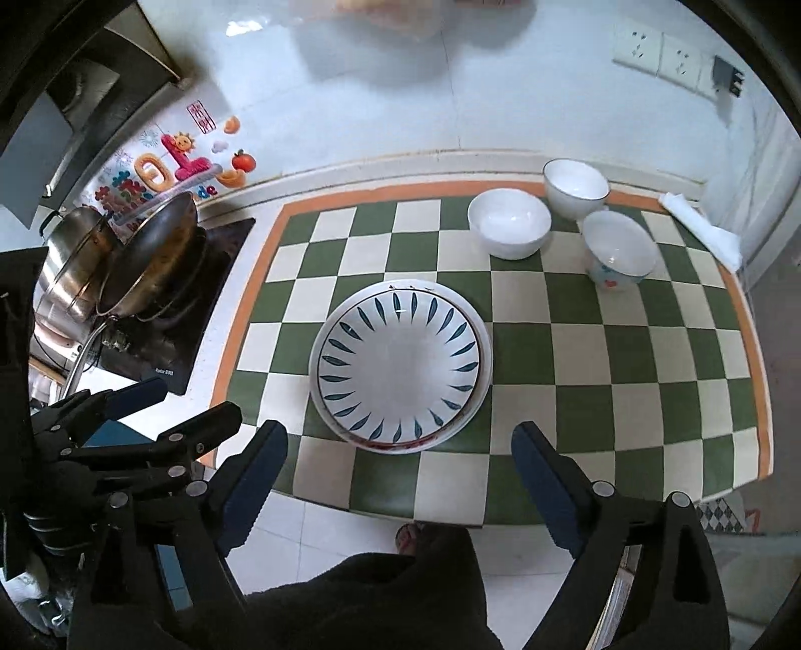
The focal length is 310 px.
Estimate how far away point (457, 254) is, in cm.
42.0
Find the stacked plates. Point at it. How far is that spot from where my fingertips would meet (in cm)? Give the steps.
Where the fingertips would meet: at (401, 423), depth ≈ 12.9 cm
Stacked plates: at (401, 363), depth ≈ 34.9 cm
Ahead = object depth - fingertip depth = 34.9 - 12.9 = 22.0 cm
Right of the fingertips ≈ 0.1 cm
Down from the fingertips ≈ -0.9 cm
Straight-line distance = √(ahead² + right² + down²) = √(22.0² + 0.1² + (-0.9)²) = 22.0 cm
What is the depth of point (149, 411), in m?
0.427
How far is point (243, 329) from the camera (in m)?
0.450
